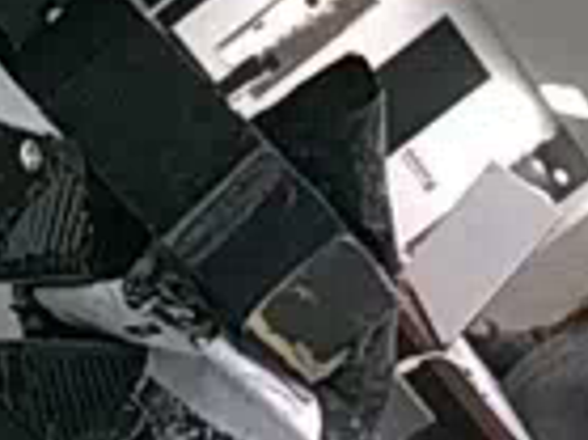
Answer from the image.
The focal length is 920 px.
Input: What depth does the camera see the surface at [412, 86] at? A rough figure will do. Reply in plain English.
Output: The surface at [412, 86] lies at roughly 7.19 meters from the camera.
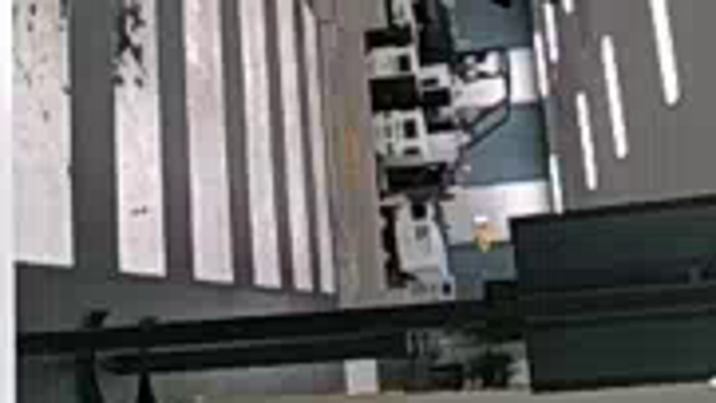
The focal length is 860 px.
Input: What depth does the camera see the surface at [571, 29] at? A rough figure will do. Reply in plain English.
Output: The surface at [571, 29] lies at roughly 7.23 meters from the camera.
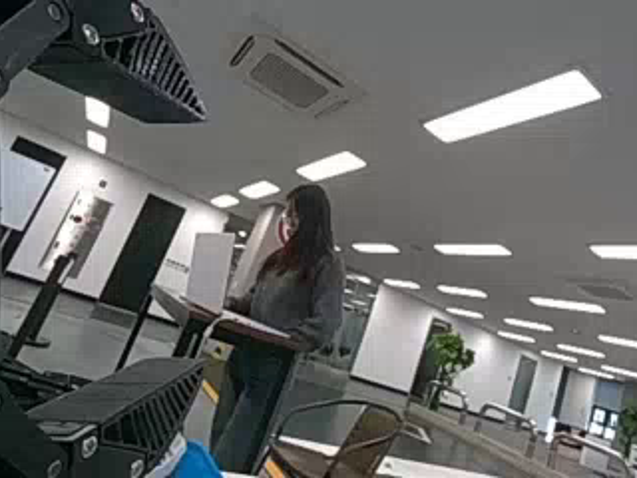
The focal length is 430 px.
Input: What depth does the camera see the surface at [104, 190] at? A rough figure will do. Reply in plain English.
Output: The surface at [104, 190] lies at roughly 6.68 meters from the camera.
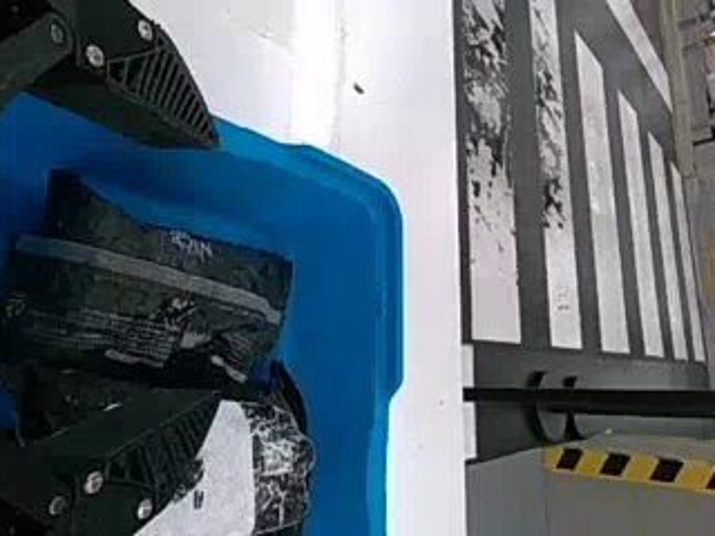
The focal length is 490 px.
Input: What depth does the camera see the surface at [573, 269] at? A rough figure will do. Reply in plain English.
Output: The surface at [573, 269] lies at roughly 2.69 meters from the camera.
